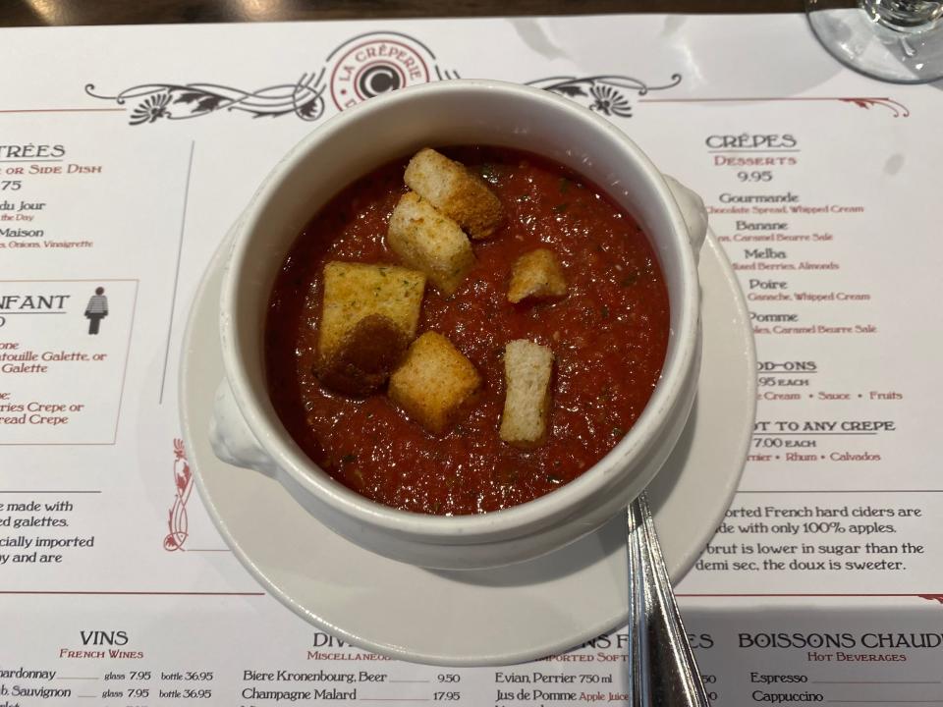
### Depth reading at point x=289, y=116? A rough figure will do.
Looks like 30 cm.

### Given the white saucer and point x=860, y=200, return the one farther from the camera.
I think point x=860, y=200.

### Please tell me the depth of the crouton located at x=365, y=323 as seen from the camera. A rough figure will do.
Its depth is about 22 cm.

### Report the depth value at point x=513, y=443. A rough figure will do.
That's 22 cm.

